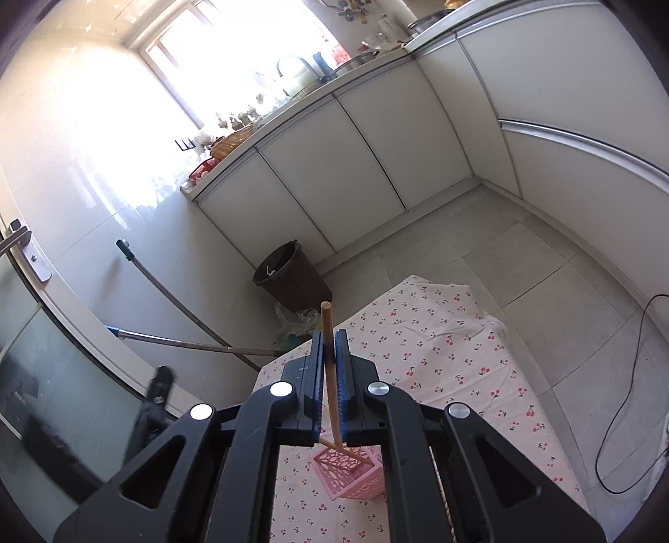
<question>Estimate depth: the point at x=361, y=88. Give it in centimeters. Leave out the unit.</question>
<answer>85.1</answer>
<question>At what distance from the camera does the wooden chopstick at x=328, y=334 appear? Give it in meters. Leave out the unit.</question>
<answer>0.110</answer>
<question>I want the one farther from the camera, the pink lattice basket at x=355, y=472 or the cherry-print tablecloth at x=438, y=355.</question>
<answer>cherry-print tablecloth</answer>
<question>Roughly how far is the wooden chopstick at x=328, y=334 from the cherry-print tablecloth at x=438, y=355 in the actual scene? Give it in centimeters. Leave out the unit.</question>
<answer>35.6</answer>
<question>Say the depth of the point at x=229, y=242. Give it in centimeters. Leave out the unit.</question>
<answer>122.2</answer>
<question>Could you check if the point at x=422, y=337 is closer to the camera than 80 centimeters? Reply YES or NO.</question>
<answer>YES</answer>
